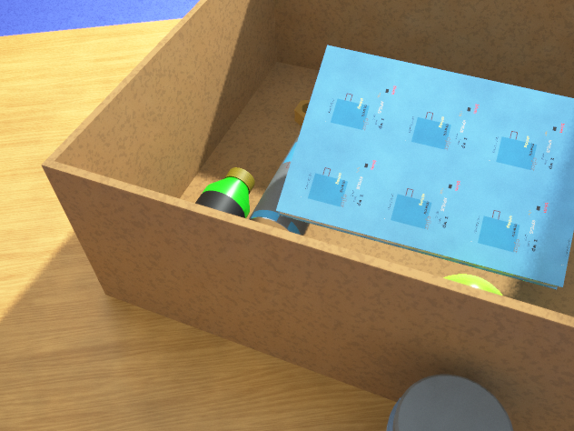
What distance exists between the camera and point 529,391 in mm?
380

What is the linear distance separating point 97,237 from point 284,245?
0.179 meters

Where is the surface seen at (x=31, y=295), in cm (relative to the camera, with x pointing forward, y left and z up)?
(54.8, 24.2, -7.6)

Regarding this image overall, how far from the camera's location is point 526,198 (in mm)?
497

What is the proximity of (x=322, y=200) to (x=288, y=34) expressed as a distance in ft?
1.021

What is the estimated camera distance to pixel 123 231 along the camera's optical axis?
44.1cm

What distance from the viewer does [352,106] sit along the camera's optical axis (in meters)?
0.532

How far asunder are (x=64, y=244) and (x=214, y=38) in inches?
10.18

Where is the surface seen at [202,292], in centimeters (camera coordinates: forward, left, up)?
(46.3, 6.8, -6.1)

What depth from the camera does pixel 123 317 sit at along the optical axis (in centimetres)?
52.8

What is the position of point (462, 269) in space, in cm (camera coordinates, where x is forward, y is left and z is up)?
(54.5, -16.5, -5.1)

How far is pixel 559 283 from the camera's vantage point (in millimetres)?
477

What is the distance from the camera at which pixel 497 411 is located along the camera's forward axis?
355 millimetres

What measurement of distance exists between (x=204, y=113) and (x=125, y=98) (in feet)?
0.483

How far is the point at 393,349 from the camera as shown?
1.344ft

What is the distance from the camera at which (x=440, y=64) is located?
2.236ft
